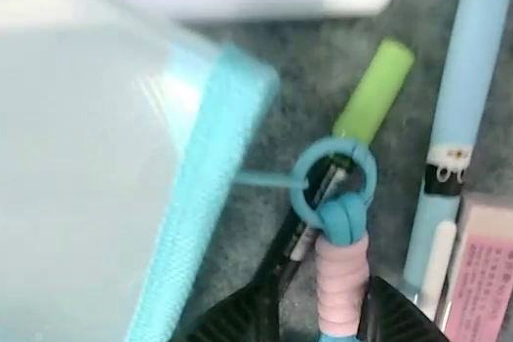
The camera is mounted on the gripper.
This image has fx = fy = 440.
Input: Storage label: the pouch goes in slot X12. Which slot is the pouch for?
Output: The pouch goes in slot X12.
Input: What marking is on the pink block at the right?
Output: Lines of small printed text
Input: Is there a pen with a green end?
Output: Yes, one of the pens has a bright green end.
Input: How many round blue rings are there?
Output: One ring
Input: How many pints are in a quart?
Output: There are two pints in a quart.
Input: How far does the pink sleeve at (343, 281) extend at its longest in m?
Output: about 0.026 m
